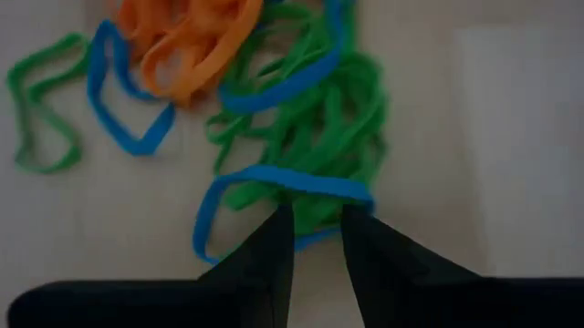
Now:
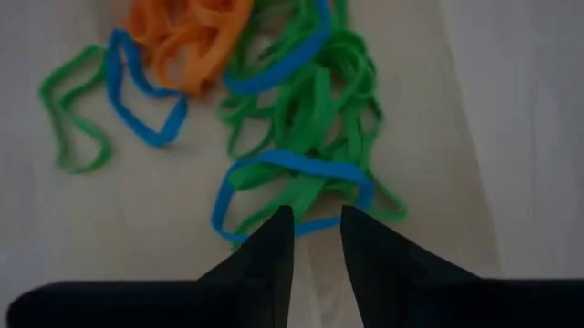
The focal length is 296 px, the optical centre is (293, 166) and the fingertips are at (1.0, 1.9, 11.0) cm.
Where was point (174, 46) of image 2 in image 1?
[167, 49]
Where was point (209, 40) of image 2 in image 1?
[207, 47]
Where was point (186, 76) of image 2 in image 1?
[176, 83]
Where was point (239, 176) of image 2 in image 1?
[226, 189]
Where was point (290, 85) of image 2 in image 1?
[292, 107]
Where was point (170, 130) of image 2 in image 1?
[152, 138]
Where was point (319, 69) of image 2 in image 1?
[327, 94]
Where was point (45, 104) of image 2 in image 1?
[12, 92]
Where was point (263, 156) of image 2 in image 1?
[255, 169]
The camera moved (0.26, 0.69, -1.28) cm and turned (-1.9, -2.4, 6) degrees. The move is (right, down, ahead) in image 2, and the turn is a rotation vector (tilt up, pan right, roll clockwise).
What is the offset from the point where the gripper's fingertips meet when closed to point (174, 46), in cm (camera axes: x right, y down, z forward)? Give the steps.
In image 1: (167, 49)
Lens distortion: small
With the camera's turn undone = (167, 49) rotated by (1.9, 2.4, -6) degrees = (168, 53)
Parallax in y = 53 − 46 = 7 px, too small to triangulate
Depth by eye ≈ 14.1 cm
Right of the camera = (x − centre x) × depth ÷ focal length = (174 − 293) × 14.1 ÷ 296 = -5.7 cm
Down from the camera = (y − centre y) × depth ÷ focal length = (46 − 166) × 14.1 ÷ 296 = -5.7 cm
Offset = (right, down, depth) − fingertips = (-5.7, -5.7, 14.1) − (1.0, 1.9, 11.0) = (-6.7, -7.6, 3.1) cm
Would the fingertips close on that exact spot? no
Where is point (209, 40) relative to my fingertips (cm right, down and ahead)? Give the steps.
In image 1: (207, 47)
Lens distortion: small
With the camera's turn undone = (207, 47) rotated by (1.9, 2.4, -6) degrees = (207, 46)
Parallax in y = 46 − 40 = 6 px, too small to triangulate
Depth by eye ≈ 13.9 cm
Right of the camera = (x − centre x) × depth ÷ focal length = (209 − 293) × 13.9 ÷ 296 = -3.9 cm
Down from the camera = (y − centre y) × depth ÷ focal length = (40 − 166) × 13.9 ÷ 296 = -5.9 cm
Offset = (right, down, depth) − fingertips = (-3.9, -5.9, 13.9) − (1.0, 1.9, 11.0) = (-4.9, -7.8, 2.9) cm
Would the fingertips close on that exact spot? no
